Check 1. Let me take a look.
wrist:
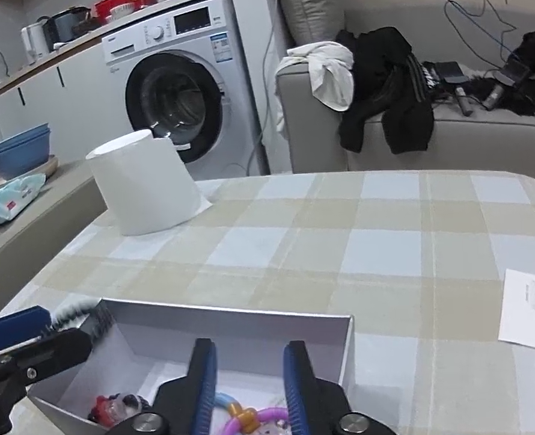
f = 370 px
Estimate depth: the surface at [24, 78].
168 cm
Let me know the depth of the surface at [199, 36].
126 cm
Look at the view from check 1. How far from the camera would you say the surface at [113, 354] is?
26 cm
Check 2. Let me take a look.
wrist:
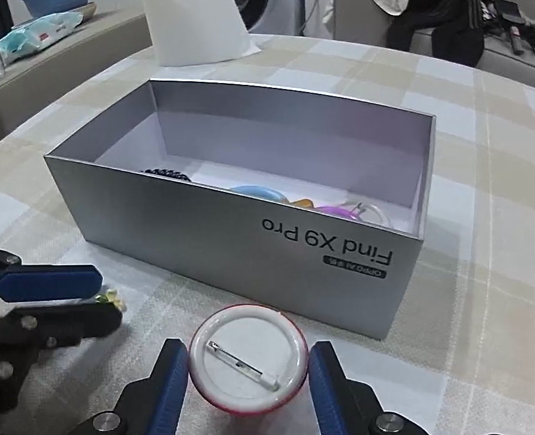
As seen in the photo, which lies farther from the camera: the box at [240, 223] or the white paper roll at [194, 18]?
The white paper roll
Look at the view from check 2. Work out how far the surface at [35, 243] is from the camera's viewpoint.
21 cm
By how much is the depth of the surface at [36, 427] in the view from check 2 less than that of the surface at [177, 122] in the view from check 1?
140 cm
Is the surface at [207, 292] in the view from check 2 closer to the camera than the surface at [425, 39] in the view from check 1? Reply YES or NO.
YES
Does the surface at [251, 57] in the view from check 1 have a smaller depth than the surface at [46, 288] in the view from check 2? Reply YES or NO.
NO
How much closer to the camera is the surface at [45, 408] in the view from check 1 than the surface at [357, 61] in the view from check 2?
25 cm
